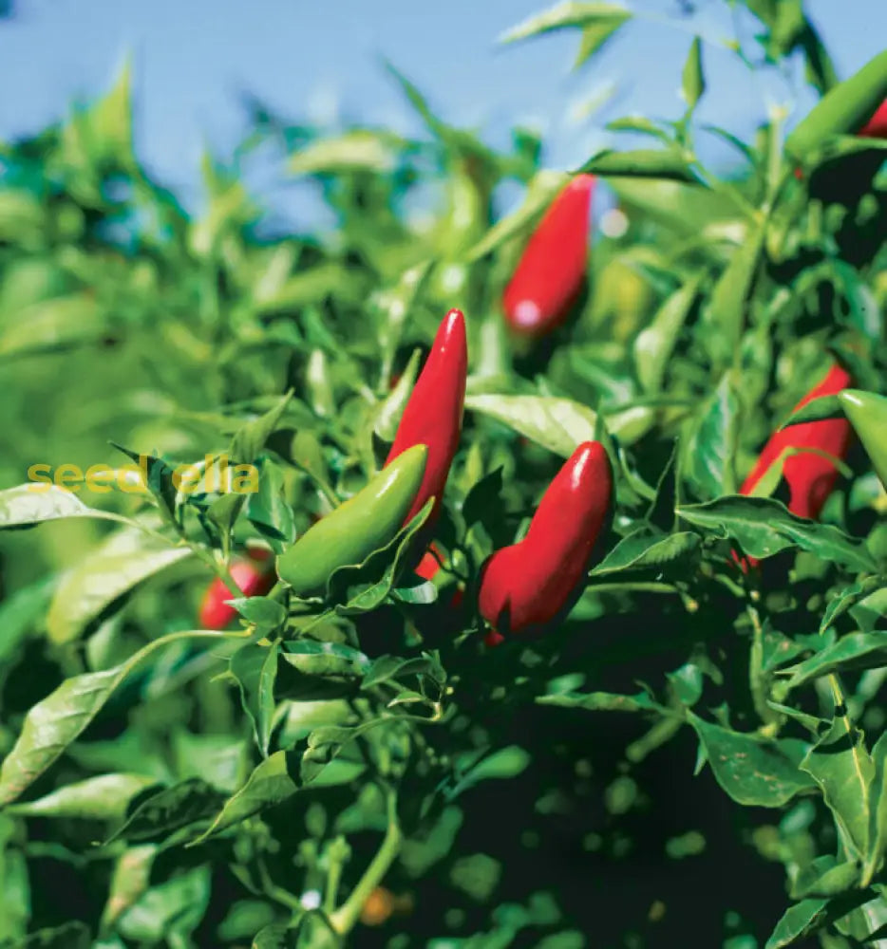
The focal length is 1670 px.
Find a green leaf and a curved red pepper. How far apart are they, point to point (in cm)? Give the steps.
Green leaf: at (776, 530), depth ≈ 47.9 cm
Curved red pepper: at (436, 410), depth ≈ 48.2 cm
Difference in the image plane ≈ 10.3 cm
Depth difference = 48.2 - 47.9 = 0.3 cm
Straight-line distance = √(difference in the image plane² + depth difference²) = √(10.3² + 0.3²) = 10.3 cm
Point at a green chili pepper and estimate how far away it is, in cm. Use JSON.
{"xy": [355, 525], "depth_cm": 45.8}
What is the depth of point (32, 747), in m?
0.50
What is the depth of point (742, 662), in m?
0.53
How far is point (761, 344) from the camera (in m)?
0.59
